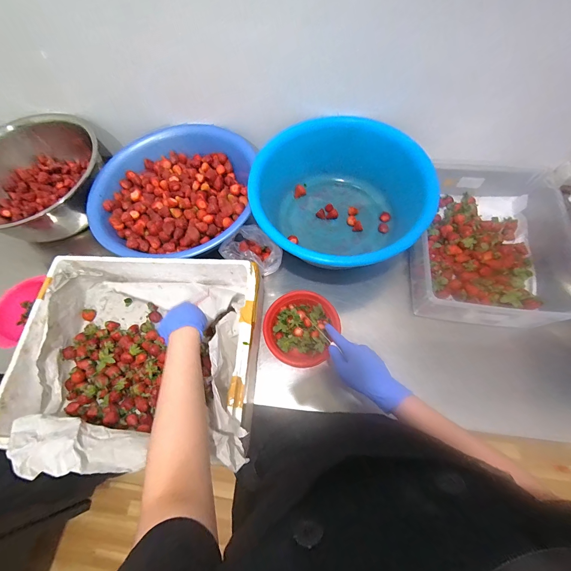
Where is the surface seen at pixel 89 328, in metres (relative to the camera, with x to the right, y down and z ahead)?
(-0.432, 0.094, 0.627)

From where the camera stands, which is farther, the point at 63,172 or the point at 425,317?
the point at 63,172

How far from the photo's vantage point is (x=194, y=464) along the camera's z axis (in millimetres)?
333

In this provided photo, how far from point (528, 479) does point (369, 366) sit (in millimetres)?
1086

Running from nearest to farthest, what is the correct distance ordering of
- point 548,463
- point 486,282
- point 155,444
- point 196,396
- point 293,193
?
point 155,444
point 196,396
point 486,282
point 293,193
point 548,463

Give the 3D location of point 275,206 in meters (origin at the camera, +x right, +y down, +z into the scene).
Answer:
(-0.024, -0.197, 0.712)

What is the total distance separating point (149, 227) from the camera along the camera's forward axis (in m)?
0.657

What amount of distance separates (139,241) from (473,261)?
0.742 metres

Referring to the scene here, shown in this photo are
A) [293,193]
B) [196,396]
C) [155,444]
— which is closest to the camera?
[155,444]

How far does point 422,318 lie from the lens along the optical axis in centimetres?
63.0

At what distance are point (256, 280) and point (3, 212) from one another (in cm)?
73.8

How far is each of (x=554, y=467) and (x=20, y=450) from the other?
1.587 m

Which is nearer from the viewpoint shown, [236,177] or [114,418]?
[114,418]

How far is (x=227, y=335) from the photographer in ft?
1.845

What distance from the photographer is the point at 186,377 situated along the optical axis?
39.0cm

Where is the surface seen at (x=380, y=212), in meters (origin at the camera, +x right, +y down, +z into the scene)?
(0.237, -0.182, 0.709)

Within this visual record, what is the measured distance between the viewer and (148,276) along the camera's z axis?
638 millimetres

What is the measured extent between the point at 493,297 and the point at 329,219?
1.304 feet

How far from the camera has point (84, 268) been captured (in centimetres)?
59.6

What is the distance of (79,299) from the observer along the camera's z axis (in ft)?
2.077

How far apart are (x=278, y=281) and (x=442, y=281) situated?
0.364 m

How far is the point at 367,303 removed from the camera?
2.144 feet

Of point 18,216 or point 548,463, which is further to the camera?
point 548,463
